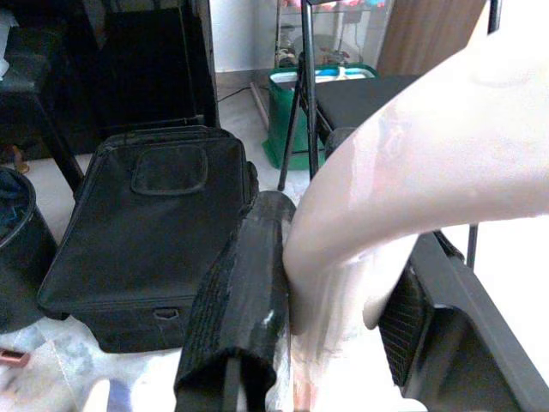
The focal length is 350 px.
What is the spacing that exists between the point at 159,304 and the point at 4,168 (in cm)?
46.6

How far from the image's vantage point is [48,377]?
721 millimetres

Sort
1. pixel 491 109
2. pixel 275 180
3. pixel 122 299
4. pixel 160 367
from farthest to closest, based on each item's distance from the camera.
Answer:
pixel 275 180, pixel 160 367, pixel 122 299, pixel 491 109

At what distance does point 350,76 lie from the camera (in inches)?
44.38

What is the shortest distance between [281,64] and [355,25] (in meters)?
0.304

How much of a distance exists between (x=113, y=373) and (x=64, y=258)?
0.281 meters

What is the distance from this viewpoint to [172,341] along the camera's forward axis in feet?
2.354

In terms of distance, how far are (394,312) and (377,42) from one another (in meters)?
1.390

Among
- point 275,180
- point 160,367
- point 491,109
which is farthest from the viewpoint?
point 275,180

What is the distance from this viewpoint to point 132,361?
742mm

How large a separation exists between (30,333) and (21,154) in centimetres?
58.0

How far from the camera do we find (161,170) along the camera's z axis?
826mm

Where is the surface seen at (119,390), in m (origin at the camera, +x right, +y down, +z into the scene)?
(-0.315, 0.396, 0.702)

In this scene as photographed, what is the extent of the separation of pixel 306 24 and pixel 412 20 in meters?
0.722

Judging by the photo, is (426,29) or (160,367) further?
(426,29)

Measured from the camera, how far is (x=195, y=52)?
0.861m

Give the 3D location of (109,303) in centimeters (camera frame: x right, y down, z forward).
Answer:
(-27.3, 17.6, 57.1)

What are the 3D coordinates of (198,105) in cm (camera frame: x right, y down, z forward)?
(-23.4, -28.8, 107.6)

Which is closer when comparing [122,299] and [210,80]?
[122,299]

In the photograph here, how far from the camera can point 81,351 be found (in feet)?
2.479

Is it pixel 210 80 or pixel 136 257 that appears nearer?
pixel 136 257

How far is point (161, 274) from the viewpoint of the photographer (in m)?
0.614

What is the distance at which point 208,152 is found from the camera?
2.860 ft
